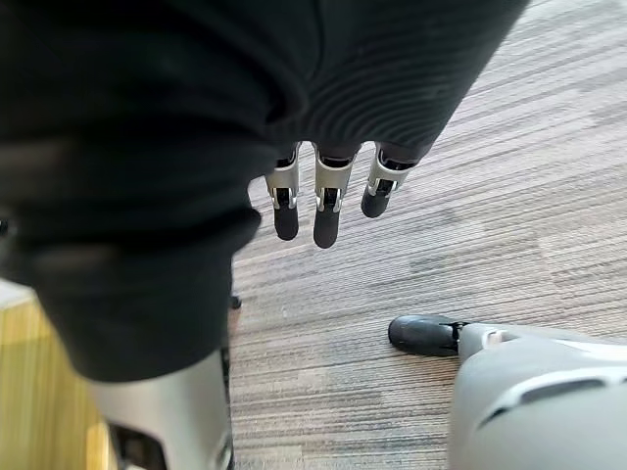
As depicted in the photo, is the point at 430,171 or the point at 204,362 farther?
the point at 430,171

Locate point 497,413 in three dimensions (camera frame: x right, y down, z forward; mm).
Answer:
(81, 71, 124)

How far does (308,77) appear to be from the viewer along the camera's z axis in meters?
0.05

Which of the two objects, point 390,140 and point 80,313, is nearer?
point 80,313

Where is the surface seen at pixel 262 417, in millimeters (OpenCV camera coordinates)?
(-83, 328, 560)

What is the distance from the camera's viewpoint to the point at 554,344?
7.83 inches

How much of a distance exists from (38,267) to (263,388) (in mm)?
597

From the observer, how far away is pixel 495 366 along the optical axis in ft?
0.56

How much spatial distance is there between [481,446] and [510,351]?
105 millimetres

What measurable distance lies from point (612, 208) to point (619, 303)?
0.482ft

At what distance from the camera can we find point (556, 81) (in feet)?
1.70

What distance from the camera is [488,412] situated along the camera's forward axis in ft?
0.43

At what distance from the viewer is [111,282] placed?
46mm

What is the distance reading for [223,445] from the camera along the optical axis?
6.8 cm

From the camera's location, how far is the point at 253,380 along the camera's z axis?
0.58m

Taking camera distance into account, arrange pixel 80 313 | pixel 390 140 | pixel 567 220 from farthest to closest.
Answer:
pixel 567 220, pixel 390 140, pixel 80 313

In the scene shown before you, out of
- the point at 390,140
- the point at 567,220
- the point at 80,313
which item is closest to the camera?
the point at 80,313

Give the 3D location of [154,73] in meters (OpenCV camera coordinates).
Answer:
(-0.019, -0.021, 0.036)

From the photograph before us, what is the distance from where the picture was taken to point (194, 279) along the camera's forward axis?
0.05 m

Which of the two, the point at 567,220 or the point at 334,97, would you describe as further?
the point at 567,220

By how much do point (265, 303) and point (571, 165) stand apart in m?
0.60

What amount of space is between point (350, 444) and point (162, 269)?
1.874 ft

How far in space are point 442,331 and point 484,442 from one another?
38.1cm
